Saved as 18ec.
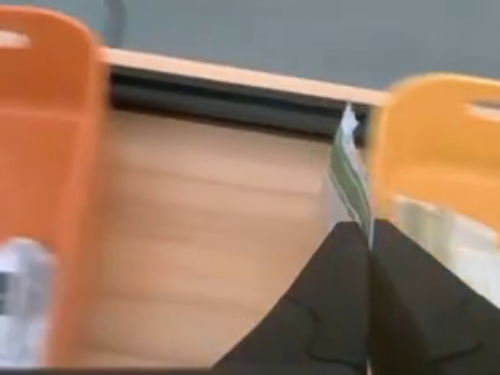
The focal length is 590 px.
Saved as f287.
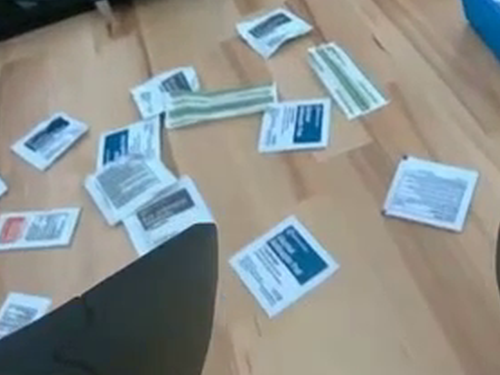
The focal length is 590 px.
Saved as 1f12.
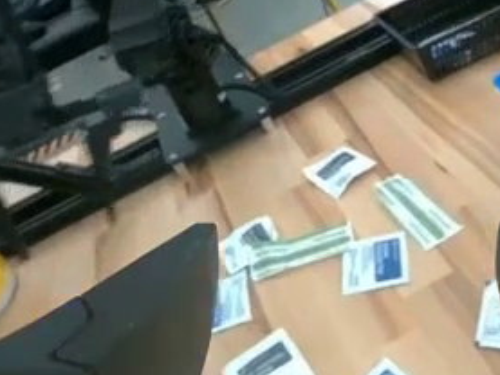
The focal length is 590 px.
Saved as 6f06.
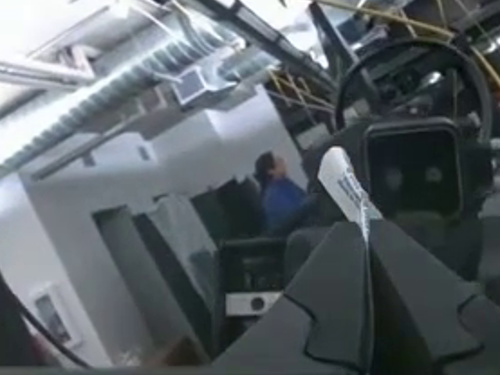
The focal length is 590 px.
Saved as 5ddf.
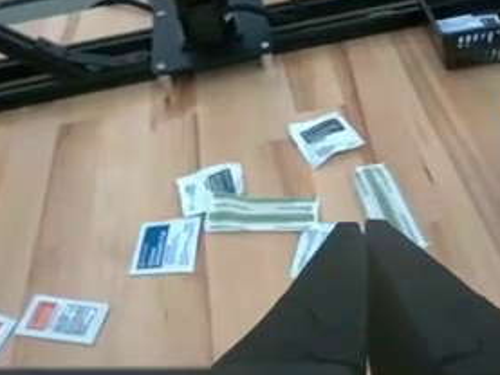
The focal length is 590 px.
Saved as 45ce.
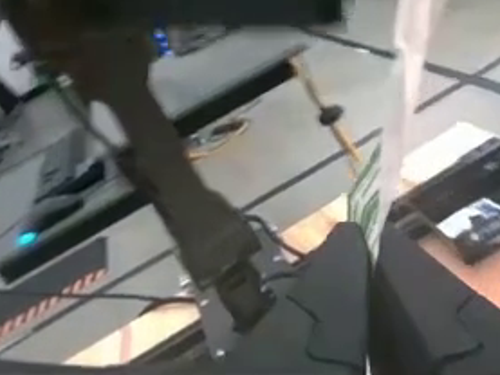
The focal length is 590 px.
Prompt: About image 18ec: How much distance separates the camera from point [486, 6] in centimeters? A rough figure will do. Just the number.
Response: 135

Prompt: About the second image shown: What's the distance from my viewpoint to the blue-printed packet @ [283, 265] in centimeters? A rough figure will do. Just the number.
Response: 35

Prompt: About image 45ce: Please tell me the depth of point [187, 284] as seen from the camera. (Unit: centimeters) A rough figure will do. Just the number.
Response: 84

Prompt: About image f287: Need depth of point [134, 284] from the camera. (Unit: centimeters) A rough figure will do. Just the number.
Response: 8

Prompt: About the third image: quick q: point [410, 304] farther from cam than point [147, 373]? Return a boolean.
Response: True

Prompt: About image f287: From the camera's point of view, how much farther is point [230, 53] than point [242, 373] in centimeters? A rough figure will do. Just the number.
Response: 18

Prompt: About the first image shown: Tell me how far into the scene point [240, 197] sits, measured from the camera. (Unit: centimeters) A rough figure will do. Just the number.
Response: 33

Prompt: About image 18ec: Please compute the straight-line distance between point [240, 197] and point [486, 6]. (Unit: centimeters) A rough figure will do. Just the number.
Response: 126

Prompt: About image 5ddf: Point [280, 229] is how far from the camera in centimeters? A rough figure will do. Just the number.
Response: 45

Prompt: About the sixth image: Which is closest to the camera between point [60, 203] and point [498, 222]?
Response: point [498, 222]

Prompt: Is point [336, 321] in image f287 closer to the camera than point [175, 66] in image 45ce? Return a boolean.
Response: True

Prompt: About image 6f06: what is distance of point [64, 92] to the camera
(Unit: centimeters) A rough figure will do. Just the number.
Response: 468

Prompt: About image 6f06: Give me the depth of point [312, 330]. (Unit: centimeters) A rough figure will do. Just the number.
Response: 7

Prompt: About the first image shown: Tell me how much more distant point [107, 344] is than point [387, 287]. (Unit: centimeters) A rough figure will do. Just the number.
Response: 22

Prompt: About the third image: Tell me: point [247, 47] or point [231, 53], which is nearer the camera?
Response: point [231, 53]

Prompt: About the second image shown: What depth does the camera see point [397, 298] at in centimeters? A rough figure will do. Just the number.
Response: 32

